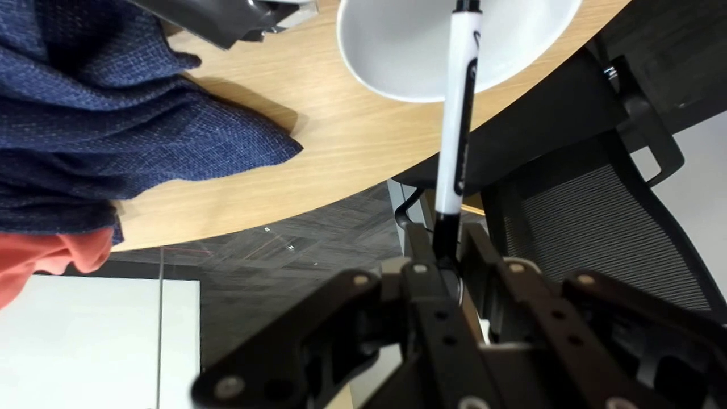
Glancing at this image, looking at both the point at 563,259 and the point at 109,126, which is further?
the point at 563,259

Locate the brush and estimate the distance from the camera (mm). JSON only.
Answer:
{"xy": [454, 124], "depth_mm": 144}

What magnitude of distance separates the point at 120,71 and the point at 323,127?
0.552ft

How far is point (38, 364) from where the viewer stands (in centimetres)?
222.1

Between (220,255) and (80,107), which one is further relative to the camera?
(220,255)

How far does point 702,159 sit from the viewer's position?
6.961 feet

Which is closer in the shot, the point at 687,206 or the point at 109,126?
the point at 109,126

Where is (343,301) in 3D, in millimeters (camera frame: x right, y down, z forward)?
(-6, 25, 110)

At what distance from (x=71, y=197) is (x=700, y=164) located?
2650 millimetres

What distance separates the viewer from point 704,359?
93 mm

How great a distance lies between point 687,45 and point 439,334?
2151 millimetres

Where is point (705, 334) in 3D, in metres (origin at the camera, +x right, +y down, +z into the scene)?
(0.079, 0.030, 0.097)

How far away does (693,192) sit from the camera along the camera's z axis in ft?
6.997

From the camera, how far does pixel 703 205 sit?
6.877 ft

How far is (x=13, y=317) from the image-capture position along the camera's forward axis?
7.202 ft

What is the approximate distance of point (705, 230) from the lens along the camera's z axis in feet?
6.821

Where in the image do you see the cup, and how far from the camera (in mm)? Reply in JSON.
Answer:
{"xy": [406, 57], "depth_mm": 204}

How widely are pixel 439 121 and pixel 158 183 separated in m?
0.269

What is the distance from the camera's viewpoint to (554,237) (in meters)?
1.132
